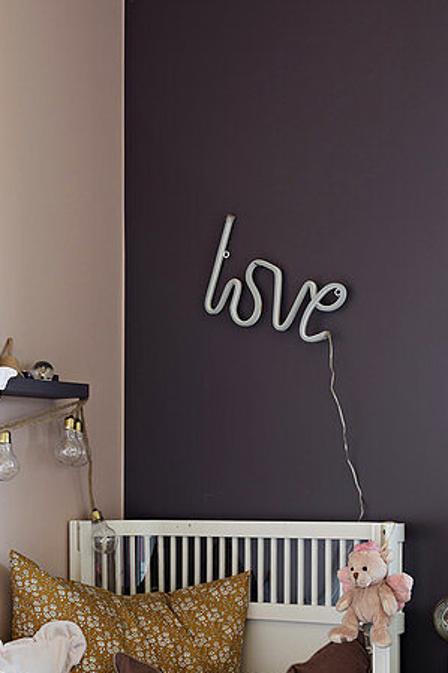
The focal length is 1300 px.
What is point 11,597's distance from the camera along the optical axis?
2.96m

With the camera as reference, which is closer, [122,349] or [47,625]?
[47,625]

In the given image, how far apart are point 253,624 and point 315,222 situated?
941 millimetres

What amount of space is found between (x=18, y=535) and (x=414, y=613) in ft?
3.06

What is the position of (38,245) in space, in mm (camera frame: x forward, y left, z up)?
(3160, 449, 218)

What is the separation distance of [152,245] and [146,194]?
14 centimetres

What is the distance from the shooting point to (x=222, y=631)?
2865mm

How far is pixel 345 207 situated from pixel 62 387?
0.77 metres

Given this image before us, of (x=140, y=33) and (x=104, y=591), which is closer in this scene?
(x=104, y=591)

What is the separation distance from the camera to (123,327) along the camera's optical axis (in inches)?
134

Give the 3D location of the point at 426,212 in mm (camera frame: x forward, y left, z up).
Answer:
(2926, -440, 266)

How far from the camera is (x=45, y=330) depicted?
3151 millimetres

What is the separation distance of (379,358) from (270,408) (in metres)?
0.30

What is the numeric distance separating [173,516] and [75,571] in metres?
0.28

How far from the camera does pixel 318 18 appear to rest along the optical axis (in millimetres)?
3145

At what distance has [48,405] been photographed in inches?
123

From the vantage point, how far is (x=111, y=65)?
3.46 metres

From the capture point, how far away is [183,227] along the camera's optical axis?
10.9 ft

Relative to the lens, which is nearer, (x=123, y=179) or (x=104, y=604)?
(x=104, y=604)

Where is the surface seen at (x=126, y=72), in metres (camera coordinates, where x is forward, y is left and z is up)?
(3.49, 0.26, 0.68)

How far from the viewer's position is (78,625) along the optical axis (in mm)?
2760
